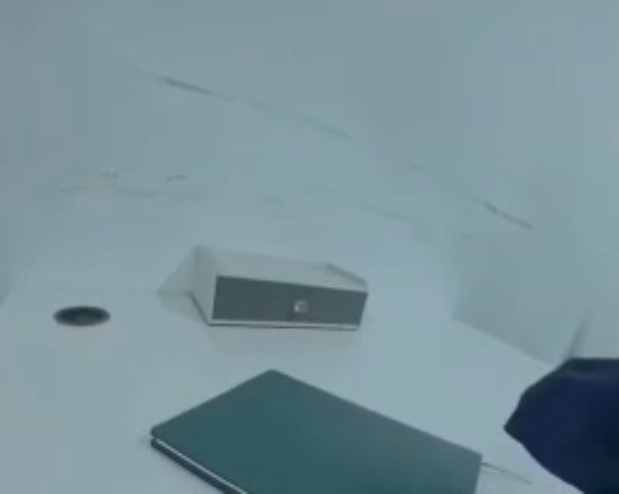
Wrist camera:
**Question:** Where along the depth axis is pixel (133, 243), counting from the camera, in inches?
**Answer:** 21.7

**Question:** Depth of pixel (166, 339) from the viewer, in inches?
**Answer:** 16.3

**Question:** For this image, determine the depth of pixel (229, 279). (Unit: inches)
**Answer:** 18.9

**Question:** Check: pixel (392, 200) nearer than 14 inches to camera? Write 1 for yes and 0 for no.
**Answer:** 0

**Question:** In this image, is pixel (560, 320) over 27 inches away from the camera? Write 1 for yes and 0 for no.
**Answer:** 1

